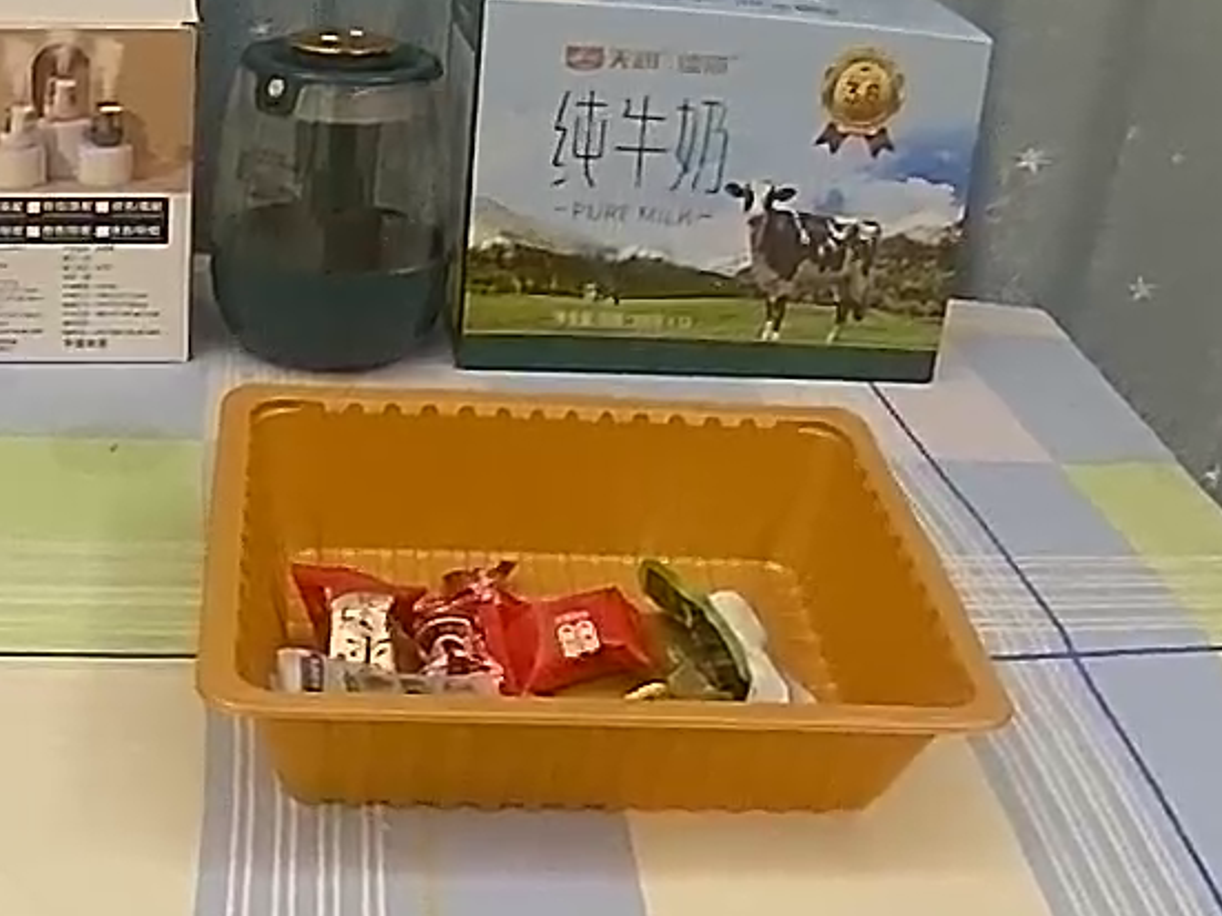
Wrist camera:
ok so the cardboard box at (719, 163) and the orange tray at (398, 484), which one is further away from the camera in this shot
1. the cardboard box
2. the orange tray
1
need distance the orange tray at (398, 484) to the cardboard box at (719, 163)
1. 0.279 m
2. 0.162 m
1
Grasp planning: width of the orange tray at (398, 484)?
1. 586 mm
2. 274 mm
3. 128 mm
2
